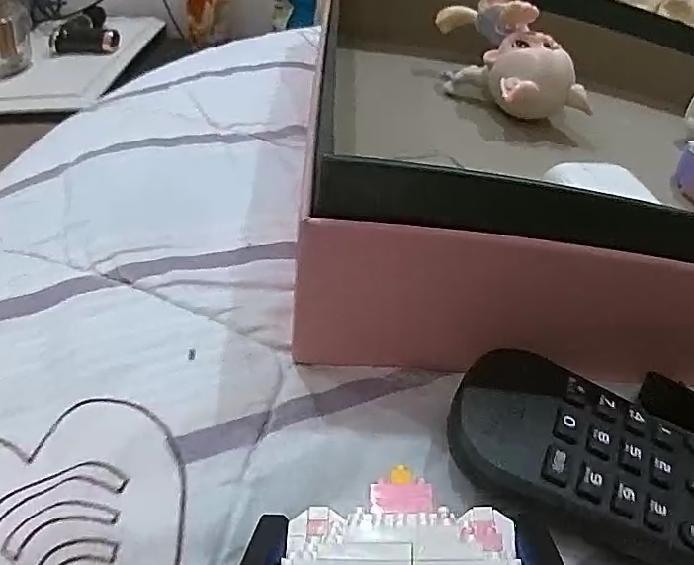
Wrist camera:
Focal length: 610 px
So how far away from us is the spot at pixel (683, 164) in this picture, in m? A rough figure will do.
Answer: 0.25 m
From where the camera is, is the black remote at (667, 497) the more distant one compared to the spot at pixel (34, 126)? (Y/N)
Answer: N
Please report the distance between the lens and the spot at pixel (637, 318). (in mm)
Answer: 147 mm
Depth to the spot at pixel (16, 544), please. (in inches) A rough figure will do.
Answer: 4 in
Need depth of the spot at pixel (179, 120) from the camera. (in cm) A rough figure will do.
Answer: 24 cm
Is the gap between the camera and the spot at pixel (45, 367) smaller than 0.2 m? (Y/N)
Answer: Y
